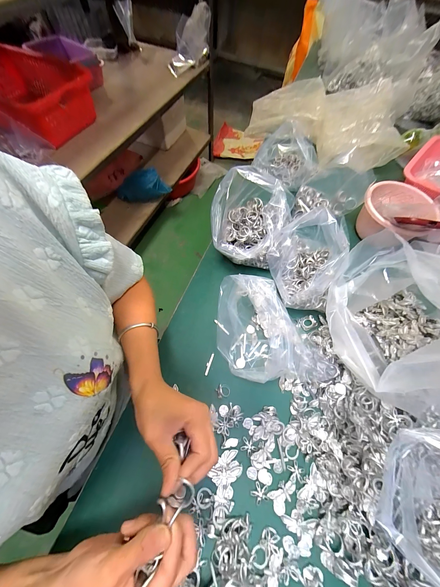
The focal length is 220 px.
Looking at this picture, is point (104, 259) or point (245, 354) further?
point (245, 354)

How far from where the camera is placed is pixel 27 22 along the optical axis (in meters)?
1.250

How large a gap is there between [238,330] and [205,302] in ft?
0.290

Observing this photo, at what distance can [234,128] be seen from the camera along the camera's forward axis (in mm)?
1631

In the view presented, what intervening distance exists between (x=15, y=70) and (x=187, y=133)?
86.4cm

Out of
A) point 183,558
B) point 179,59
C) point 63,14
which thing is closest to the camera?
point 183,558

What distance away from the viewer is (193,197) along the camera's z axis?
1.443 meters

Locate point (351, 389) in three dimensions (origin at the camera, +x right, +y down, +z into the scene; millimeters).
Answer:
(198, 144, 327)

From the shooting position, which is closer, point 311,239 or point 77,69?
point 311,239

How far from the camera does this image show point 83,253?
23.2cm

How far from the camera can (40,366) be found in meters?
0.184

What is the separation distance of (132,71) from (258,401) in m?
1.453

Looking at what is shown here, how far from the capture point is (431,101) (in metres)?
0.657

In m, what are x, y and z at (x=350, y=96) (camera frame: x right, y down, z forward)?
(0.387, -0.585, 0.646)

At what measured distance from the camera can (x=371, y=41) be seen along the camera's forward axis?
695mm

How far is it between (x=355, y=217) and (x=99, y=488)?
26.95 inches

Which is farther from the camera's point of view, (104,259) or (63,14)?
(63,14)

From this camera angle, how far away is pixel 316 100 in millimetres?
659

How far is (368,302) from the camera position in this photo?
0.338 meters

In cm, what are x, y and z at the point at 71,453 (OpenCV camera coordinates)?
(-14.4, 15.4, 21.0)

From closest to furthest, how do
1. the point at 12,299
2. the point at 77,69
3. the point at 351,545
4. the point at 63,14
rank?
the point at 12,299 < the point at 351,545 < the point at 77,69 < the point at 63,14

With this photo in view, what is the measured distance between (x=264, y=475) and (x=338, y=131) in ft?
2.640

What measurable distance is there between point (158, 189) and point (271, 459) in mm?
1239
